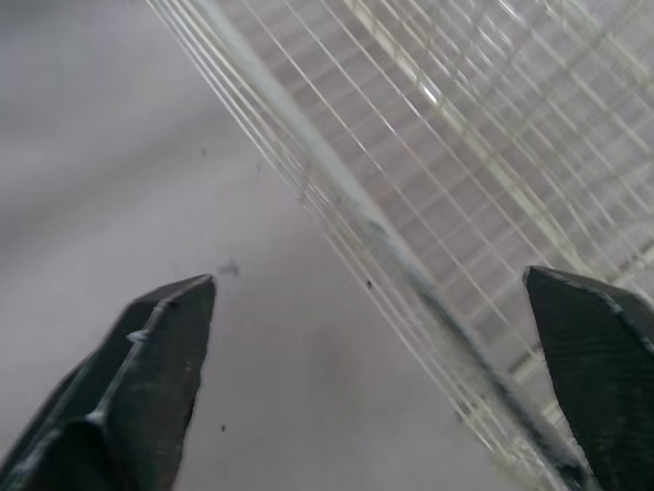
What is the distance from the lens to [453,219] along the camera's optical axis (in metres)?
0.18

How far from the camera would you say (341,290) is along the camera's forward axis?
171mm

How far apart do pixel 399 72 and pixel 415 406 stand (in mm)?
142

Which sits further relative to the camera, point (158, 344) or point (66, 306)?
point (66, 306)

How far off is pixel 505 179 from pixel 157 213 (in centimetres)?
14.7

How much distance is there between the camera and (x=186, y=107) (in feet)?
0.60

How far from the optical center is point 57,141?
17.9cm

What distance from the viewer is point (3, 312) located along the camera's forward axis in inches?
6.49

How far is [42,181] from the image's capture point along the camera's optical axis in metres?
0.18

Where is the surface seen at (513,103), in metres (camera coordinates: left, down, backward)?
(-0.084, -0.064, -0.191)

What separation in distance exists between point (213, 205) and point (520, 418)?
14.1 cm

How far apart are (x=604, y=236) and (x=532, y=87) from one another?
0.242 feet

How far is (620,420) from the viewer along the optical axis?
67mm

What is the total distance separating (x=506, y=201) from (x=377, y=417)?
0.10 m

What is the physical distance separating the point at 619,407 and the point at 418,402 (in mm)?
102

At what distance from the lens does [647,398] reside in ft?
0.20

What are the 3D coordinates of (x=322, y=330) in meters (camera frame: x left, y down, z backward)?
(0.002, 0.033, -0.167)

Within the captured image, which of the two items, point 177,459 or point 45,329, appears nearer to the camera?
point 177,459

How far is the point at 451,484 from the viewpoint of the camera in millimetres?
158

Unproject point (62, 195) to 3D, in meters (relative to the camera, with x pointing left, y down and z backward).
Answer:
(0.108, -0.020, -0.175)
